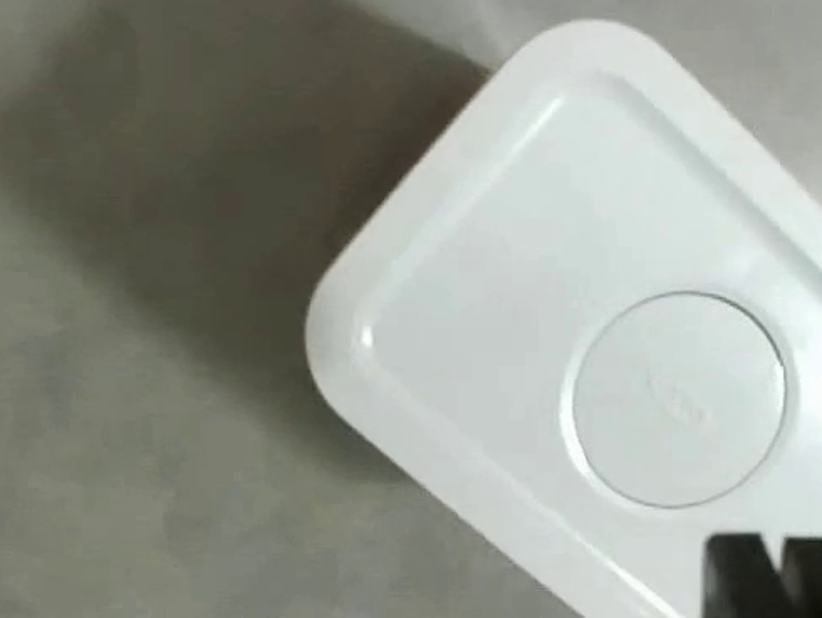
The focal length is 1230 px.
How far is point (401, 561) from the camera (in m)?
0.46
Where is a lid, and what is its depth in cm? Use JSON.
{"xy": [499, 324], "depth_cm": 26.9}
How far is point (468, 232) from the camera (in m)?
0.26
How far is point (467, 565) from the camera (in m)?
0.46
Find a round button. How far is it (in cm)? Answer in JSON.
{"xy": [678, 398], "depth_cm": 27.9}
